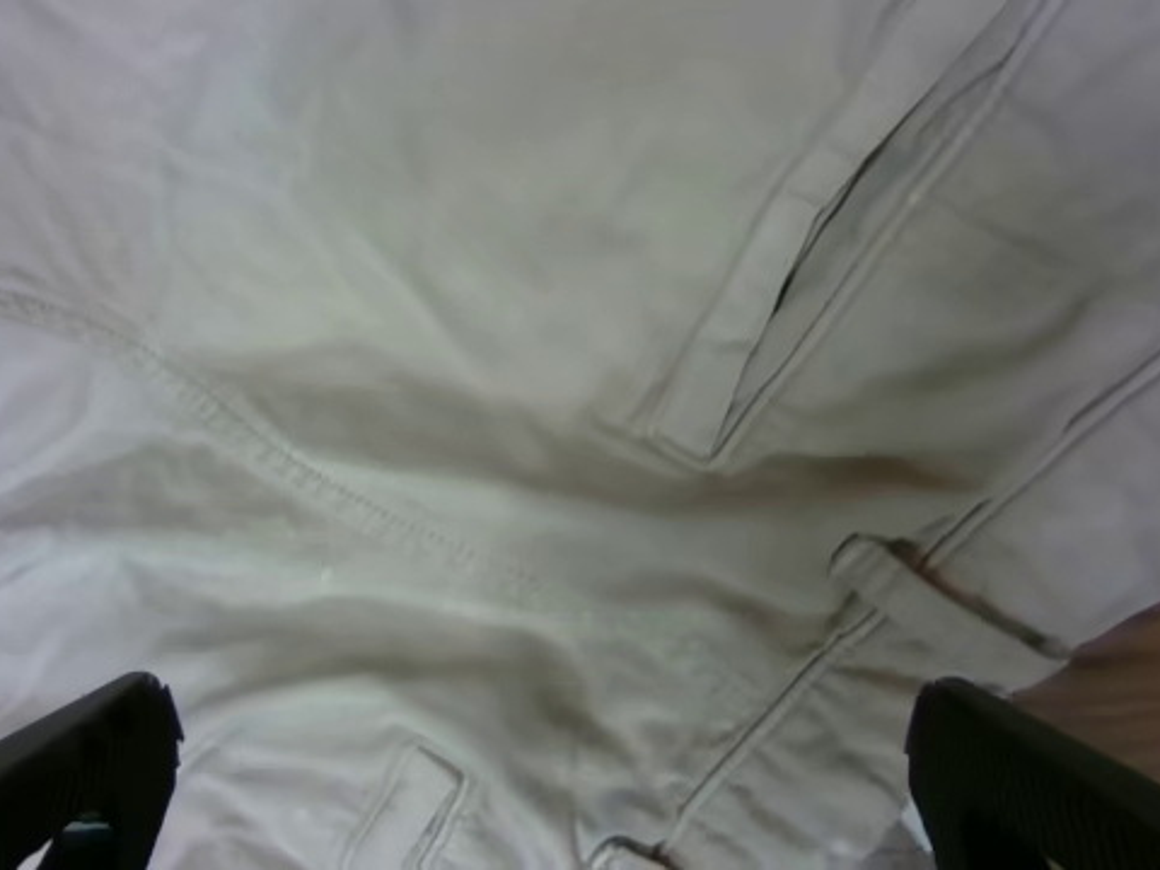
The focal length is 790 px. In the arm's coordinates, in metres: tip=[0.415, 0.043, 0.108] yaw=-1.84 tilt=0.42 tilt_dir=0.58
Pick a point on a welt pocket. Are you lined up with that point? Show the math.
Welt pocket: pixel (815, 267)
Going straight down, the gripper lands at: (686, 503)
Error right in the image ~ 0.029 m
Error up in the image ~ 0.060 m
Image right, in the arm's axes = (cos(yaw), sin(yaw)) = (cos(-1.84), sin(-1.84)) = (-0.266, -0.964)
Image up, in the arm's axes = (-sin(yaw), cos(yaw)) = (0.964, -0.266)
Move = error right * image right + error up * image up = 0.029 * (-0.266, -0.964) + 0.060 * (0.964, -0.266) = (0.050, -0.044) m
Target = tip + move = (0.415, 0.043) + (0.050, -0.044) = (0.465, -0.001) m
Distance to move = sqrt(0.050**2 + (-0.044)**2) = 0.067 m
Lined up (within 0.02 m)? 0.067 >= 0.02, so no
